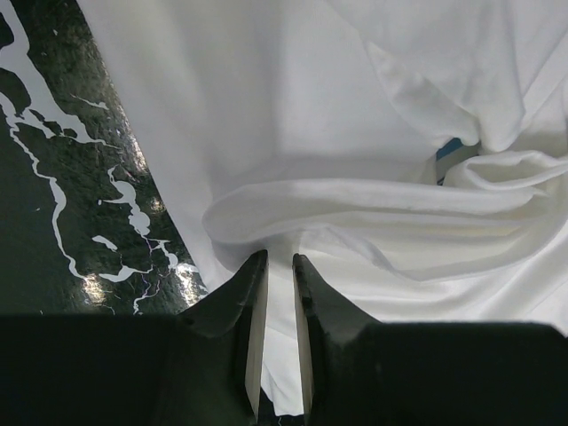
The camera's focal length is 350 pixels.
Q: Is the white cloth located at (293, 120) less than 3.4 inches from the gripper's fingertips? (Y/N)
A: Y
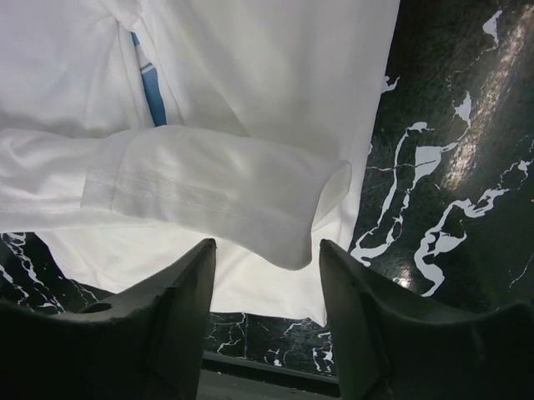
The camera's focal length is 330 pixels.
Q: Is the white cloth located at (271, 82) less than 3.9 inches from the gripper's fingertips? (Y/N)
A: Y
